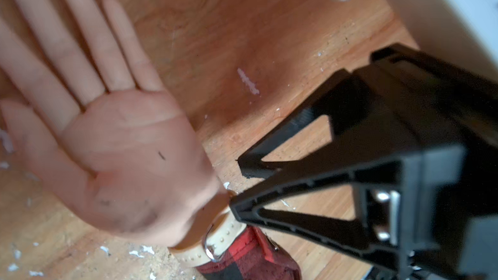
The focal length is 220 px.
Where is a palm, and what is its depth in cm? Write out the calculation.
Location: (119, 157)
Edge pixels: (14, 142), (151, 63)
Size in pixels = √((151 − 14)² + (142 − 63)²) = 158 px
Actual size ≈ 8.3 cm
Distance from the camera = focal length × actual size / size in pixels = 220 × 8.3 / 158 = 11.6 cm
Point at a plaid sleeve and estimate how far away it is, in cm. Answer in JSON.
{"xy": [253, 265], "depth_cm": 15.3}
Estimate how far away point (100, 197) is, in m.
0.111
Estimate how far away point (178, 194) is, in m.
0.134
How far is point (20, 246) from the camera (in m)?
0.137
